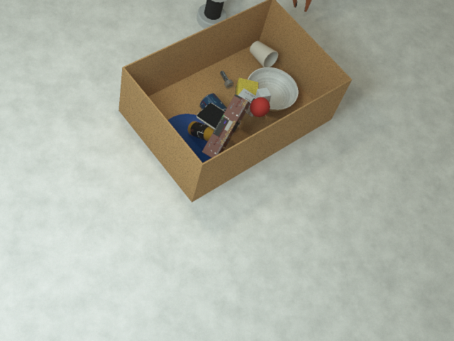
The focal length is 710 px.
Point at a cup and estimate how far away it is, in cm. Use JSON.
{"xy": [264, 54], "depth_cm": 241.0}
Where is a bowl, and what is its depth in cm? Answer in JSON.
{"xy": [277, 87], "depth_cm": 245.8}
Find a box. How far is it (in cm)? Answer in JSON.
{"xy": [226, 126], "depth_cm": 210.8}
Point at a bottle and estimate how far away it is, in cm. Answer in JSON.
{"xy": [200, 131], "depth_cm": 221.7}
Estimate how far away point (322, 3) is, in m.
2.724
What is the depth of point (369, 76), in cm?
257.2
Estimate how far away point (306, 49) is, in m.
2.362
